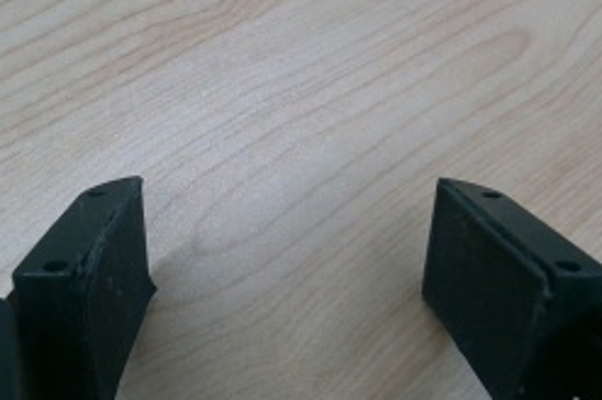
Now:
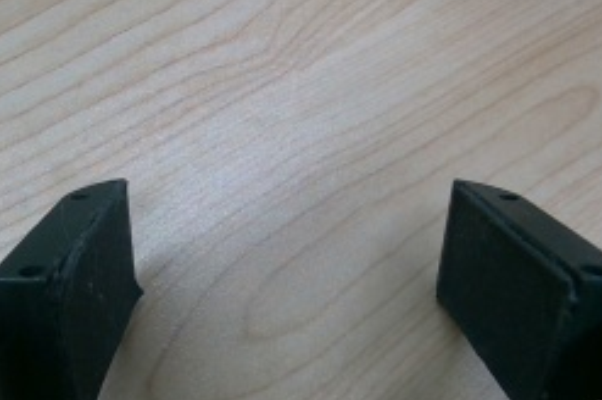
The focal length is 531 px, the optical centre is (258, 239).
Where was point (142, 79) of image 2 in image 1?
[104, 29]
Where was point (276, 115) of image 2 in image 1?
[228, 60]
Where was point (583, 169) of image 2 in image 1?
[513, 103]
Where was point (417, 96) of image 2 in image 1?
[361, 41]
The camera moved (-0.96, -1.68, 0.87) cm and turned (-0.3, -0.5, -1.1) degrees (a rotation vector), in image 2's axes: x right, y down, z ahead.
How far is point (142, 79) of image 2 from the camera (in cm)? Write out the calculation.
In image 1: (104, 29)
Lens distortion: small
Without the rotation = (104, 29) rotated by (0.3, 0.5, 1.1) degrees = (113, 23)
Shift in y = 23 − 79 = -56 px
Pixels from centre = 23 − 239 = -216 px
Depth = (focal length × move down − pixels from centre × move ahead) / shift = (531 × (-1.68) − (-216) × 0.87) / (-56) = (-892.08 − (-187.92)) / (-56) = -704.16 / (-56) = 12.6 cm
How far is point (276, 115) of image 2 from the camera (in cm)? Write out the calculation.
In image 1: (228, 60)
Lens distortion: small
Without the rotation = (228, 60) rotated by (0.3, 0.5, 1.1) degrees = (236, 56)
Shift in y = 56 − 115 = -59 px
Pixels from centre = 56 − 239 = -183 px
Depth = (focal length × move down − pixels from centre × move ahead) / shift = (531 × (-1.68) − (-183) × 0.87) / (-59) = (-892.08 − (-159.21)) / (-59) = -732.87 / (-59) = 12.4 cm
